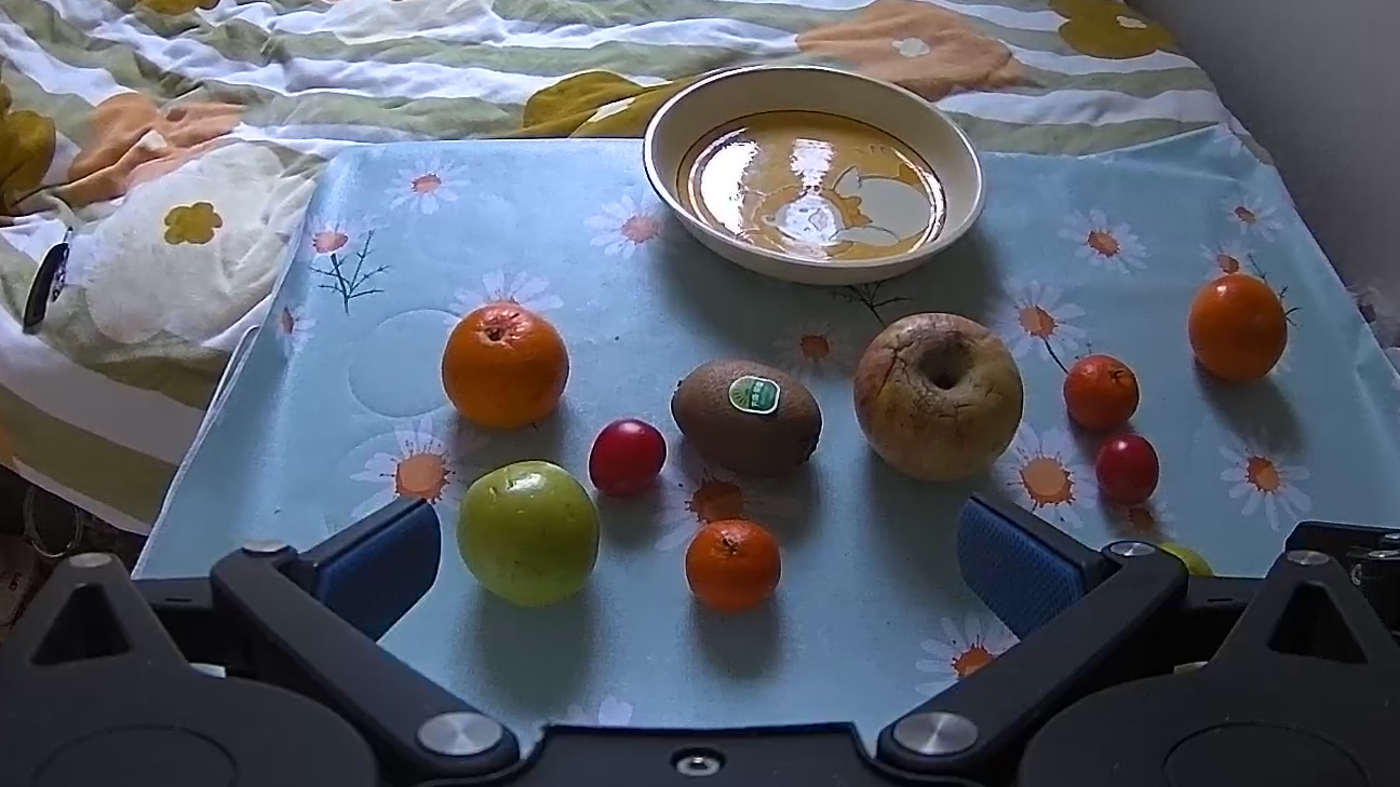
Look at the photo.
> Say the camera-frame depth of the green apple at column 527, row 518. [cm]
27.6 centimetres
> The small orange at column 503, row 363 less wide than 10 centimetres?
yep
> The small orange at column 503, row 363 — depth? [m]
0.335 metres
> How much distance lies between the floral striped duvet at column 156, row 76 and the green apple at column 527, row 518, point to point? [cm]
102.4 centimetres
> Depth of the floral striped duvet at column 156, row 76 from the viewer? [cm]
90.3 centimetres
